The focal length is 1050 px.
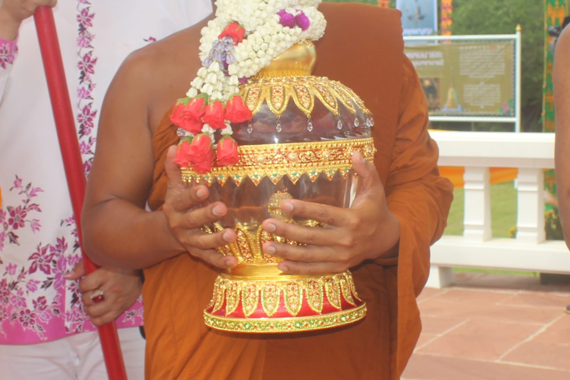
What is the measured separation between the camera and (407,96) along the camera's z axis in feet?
8.44

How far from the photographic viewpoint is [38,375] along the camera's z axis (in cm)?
315

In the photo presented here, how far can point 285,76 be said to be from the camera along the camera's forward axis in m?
2.16

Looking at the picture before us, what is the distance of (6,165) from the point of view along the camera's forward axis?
316 cm

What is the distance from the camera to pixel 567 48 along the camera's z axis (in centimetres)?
262

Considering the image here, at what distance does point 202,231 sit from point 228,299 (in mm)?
149

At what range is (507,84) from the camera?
13941 millimetres

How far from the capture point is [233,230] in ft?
6.91

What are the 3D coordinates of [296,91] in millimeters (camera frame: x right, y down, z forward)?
(23, -198, 2108)

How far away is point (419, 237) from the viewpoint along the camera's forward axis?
93.7 inches

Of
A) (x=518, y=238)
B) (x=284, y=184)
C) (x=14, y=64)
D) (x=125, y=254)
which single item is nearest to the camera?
(x=284, y=184)

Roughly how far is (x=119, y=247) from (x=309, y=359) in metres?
0.51

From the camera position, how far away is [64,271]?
3141 millimetres

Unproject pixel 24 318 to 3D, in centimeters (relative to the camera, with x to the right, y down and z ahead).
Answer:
(-76, 37, 310)

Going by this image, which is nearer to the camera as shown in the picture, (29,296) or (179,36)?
(179,36)

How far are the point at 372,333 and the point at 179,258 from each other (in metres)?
0.50

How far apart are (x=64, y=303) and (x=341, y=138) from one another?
4.42 ft

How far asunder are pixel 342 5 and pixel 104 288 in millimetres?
1008

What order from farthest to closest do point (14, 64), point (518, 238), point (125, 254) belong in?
point (518, 238)
point (14, 64)
point (125, 254)

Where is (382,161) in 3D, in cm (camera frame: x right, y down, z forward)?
(23, -7, 249)

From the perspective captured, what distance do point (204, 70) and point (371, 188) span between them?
417 millimetres
